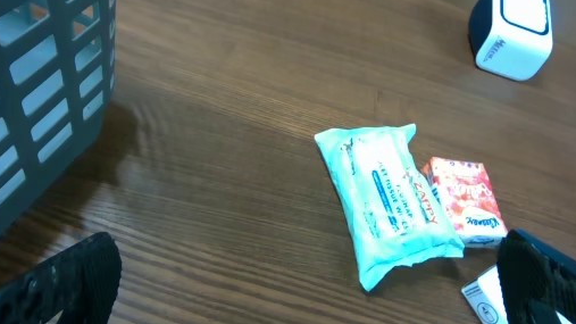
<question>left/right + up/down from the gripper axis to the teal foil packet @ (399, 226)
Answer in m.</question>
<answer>0.063 m right, 0.109 m down.</answer>
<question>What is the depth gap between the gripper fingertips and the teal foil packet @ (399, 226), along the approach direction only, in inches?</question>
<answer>5.1 in.</answer>
